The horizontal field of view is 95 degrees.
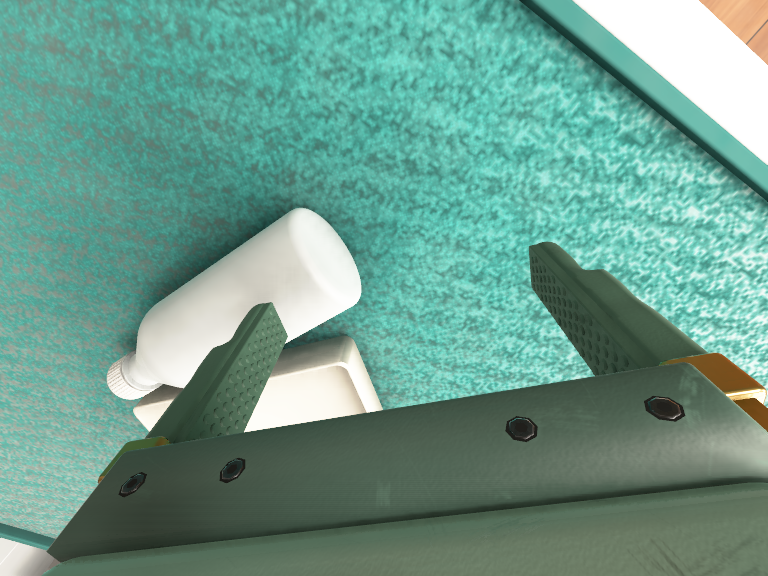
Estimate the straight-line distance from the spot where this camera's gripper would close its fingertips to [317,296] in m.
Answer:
0.05

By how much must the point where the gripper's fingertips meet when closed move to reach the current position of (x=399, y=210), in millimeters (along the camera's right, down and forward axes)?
(4, -53, 74)

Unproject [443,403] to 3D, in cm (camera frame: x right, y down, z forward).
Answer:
(1.1, 2.1, 6.4)

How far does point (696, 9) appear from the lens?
0.725ft

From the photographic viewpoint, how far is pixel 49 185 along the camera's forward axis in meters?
0.23

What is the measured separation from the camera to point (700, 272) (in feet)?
0.79

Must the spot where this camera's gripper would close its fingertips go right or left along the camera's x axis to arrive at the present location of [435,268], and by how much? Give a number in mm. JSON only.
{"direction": "right", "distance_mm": 30}

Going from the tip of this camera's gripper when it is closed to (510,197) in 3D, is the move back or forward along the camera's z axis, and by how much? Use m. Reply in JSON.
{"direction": "forward", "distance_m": 0.068}

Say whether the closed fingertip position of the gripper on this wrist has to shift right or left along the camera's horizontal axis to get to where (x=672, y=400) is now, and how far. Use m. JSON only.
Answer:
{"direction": "right", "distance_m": 0.037}

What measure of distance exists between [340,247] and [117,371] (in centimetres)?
17.9

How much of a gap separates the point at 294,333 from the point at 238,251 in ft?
0.19

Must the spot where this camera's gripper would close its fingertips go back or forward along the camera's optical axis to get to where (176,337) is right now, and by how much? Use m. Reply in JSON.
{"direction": "forward", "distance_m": 0.050}

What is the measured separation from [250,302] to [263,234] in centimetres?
3.8

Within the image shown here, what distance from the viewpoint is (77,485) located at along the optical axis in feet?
1.24

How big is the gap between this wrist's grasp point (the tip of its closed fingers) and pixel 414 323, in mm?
118

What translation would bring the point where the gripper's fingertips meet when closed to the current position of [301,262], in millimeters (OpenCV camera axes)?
(-48, -16, 24)

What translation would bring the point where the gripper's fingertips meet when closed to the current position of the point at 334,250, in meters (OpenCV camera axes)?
(-0.036, -0.025, 0.058)

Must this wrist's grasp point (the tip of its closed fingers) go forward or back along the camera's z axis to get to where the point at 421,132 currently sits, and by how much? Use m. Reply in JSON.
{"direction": "forward", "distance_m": 0.052}

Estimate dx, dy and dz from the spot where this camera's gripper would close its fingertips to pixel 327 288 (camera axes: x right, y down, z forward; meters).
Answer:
(-0.036, -0.003, 0.030)

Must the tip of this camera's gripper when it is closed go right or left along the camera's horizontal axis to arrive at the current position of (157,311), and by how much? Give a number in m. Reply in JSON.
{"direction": "left", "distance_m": 0.145}
